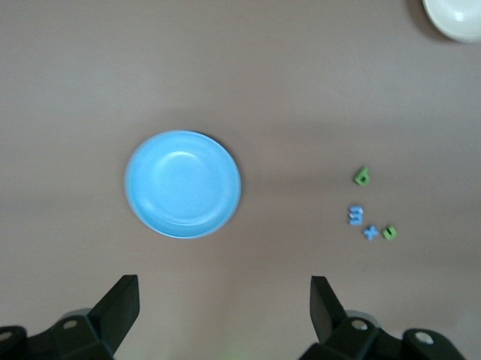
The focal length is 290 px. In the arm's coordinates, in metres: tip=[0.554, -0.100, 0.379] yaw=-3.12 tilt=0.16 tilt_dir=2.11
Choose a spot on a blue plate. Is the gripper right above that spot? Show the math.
Blue plate: at (183, 178)
Where the gripper would land: (220, 171)
Offset right in the image ≈ -0.070 m
Offset up in the image ≈ -0.011 m
Image right, in the arm's axes = (cos(yaw), sin(yaw)) = (cos(-3.12), sin(-3.12)) = (-1.000, -0.022)
Image up, in the arm's axes = (-sin(yaw), cos(yaw)) = (0.022, -1.000)
Move = offset right * image right + offset up * image up = -0.070 * (-1.000, -0.022) + (-0.011) * (0.022, -1.000) = (0.070, 0.013) m
Goal = tip + move = (0.554, -0.100) + (0.070, 0.013) = (0.624, -0.087) m
Length of the move = sqrt(0.070^2 + 0.013^2) = 0.071 m
Lined up (within 0.02 m)? 0.071 >= 0.02, so no
